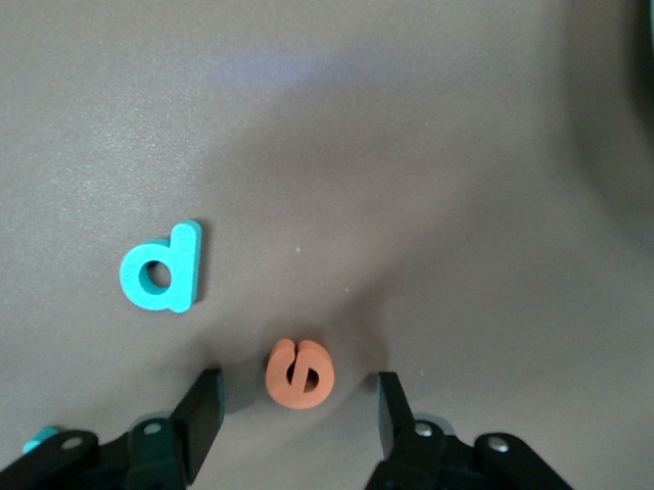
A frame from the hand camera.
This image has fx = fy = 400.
Query: Of the spot at pixel <25, 31> and the spot at pixel <581, 355>, which lies nearer to the camera?
Result: The spot at pixel <25, 31>
Query: How far is the spot at pixel <10, 129> from where the picture was taken?
Result: Around 13 centimetres
Query: I want to know how far the spot at pixel <146, 232> is from the camera.
Result: Around 14 centimetres
Query: Taking depth into account, what's the distance between the spot at pixel <521, 249> and the spot at pixel <237, 156>?
Result: Around 11 centimetres
Query: The spot at pixel <576, 96> — depth?
Result: Around 13 centimetres
Query: From this vantage point, how far off is the spot at pixel <237, 156>?
Result: Around 13 centimetres
